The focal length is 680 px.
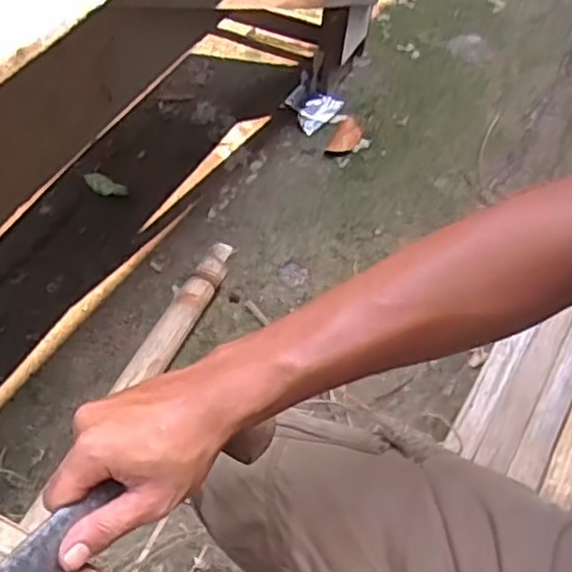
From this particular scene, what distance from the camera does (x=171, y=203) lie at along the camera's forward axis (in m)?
1.47

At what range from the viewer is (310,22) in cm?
179.8

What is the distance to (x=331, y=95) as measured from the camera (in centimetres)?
166.8

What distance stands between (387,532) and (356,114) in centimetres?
129.0

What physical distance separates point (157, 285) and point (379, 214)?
502 mm

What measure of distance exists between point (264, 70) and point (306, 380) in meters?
1.60

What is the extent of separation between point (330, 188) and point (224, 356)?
3.786 ft

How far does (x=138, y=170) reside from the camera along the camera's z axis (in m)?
1.55

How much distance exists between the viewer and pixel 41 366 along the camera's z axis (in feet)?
3.95

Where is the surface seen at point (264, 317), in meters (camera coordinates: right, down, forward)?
(-0.045, 0.062, 1.295)

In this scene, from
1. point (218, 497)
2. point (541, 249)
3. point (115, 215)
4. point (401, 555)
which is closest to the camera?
point (541, 249)

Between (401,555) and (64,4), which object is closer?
(401,555)

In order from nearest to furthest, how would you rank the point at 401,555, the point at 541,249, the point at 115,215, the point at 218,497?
the point at 541,249
the point at 401,555
the point at 218,497
the point at 115,215

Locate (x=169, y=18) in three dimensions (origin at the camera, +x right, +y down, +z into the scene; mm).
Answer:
(-166, -369, 963)

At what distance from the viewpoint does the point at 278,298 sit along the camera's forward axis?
135.8cm

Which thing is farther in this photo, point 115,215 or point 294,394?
point 115,215

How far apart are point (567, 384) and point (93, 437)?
1.657 feet

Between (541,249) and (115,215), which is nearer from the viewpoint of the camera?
(541,249)

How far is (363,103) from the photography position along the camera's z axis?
168.6 centimetres

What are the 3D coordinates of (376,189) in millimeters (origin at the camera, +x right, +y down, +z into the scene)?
(188, -204, 1507)

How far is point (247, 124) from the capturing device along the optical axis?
5.229ft

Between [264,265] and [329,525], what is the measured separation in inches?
35.94

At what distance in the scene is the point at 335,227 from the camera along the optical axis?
1.47 meters
